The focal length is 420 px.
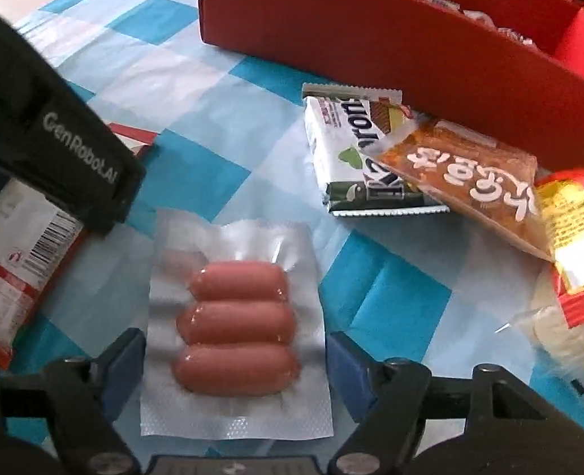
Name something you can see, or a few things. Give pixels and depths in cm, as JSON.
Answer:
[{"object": "red box", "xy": [399, 33], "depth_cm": 20.2}, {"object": "vacuum-packed sausages", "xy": [236, 329], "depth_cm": 14.0}]

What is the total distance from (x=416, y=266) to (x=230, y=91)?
138 mm

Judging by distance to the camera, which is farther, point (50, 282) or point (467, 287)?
point (467, 287)

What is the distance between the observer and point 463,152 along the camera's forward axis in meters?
0.174

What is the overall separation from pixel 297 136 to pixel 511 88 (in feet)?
0.410

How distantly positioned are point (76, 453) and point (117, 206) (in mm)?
71

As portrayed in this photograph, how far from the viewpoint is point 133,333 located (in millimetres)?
121

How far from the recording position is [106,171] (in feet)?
0.324

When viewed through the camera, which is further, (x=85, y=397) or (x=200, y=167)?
(x=200, y=167)

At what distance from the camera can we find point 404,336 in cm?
17.1

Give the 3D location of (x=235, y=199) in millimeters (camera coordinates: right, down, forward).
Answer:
(-26, -18, 193)

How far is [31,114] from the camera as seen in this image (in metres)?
0.073

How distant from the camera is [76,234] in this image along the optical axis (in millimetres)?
167

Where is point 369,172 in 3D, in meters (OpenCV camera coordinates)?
(0.035, -0.029, 0.187)

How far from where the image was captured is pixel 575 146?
20.9 centimetres

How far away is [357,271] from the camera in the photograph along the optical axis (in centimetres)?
18.2

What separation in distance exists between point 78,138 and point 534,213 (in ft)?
0.517

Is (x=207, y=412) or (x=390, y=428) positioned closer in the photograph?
(x=390, y=428)
